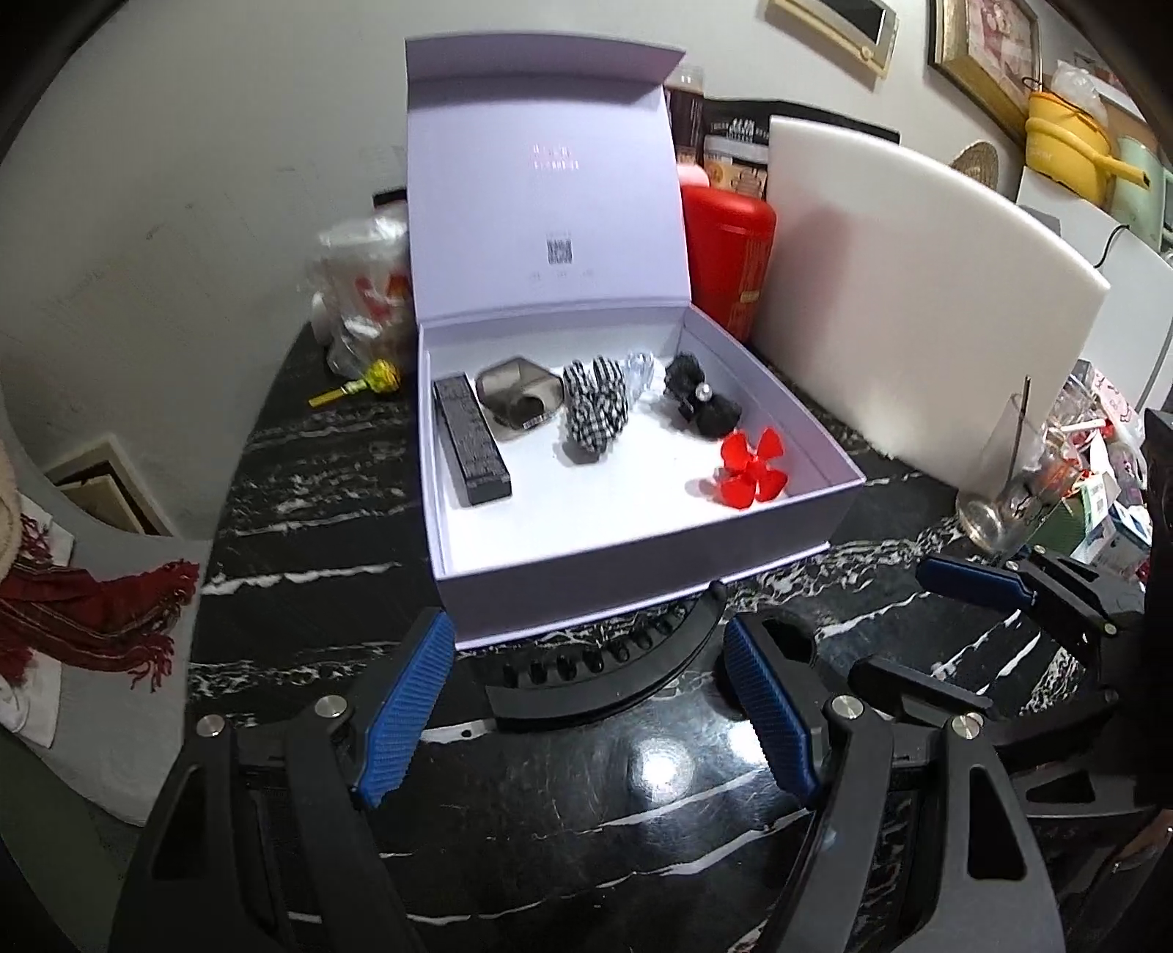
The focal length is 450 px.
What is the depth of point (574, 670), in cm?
18.0
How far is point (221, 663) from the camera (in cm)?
17.0
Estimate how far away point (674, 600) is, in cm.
22.4
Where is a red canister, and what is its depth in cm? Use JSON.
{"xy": [726, 226], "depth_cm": 31.3}
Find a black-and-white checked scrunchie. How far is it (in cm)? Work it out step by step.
Location: (596, 395)
Opposite edges: (567, 409), (627, 401)
Size in pixels = sqrt((627 - 567)^2 + (409 - 401)^2) = 61 px
Actual size ≈ 4.1 cm
Distance = focal length * actual size / size in pixels = 450 * 4.1 / 61 = 30.2 cm
